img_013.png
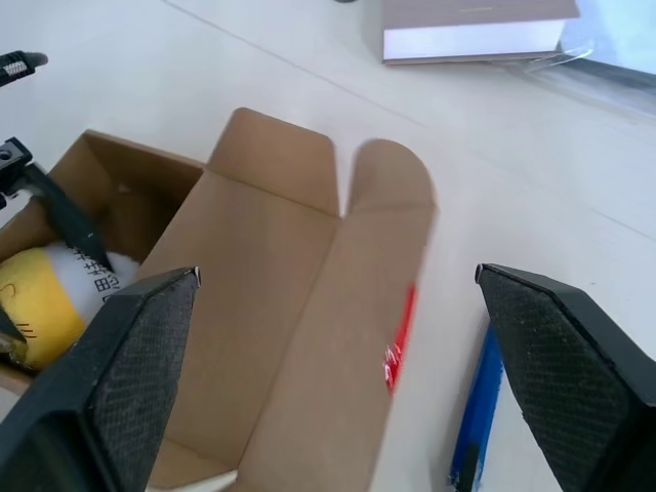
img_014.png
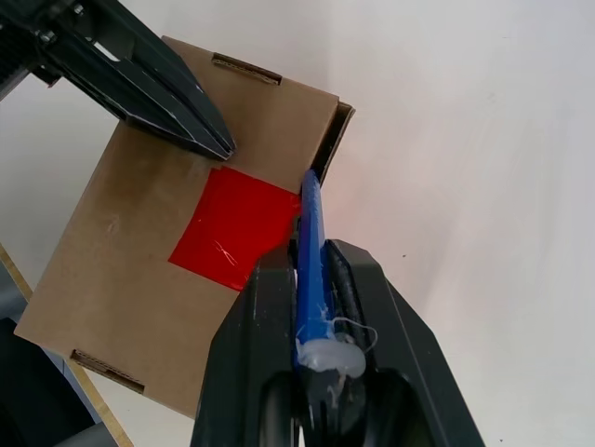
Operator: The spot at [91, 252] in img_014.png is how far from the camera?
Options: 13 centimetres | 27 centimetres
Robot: 13 centimetres
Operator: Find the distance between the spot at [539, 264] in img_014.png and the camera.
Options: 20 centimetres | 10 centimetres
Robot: 20 centimetres
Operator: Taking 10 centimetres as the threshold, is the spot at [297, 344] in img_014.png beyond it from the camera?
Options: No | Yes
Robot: No
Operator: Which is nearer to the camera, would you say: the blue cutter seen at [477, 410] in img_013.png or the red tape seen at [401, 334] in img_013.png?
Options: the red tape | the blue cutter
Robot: the red tape
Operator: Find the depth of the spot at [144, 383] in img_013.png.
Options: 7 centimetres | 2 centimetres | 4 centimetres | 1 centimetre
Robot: 7 centimetres
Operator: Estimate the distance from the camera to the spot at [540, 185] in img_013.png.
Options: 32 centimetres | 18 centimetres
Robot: 32 centimetres
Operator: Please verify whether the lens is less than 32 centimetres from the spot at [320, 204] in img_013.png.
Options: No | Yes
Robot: Yes
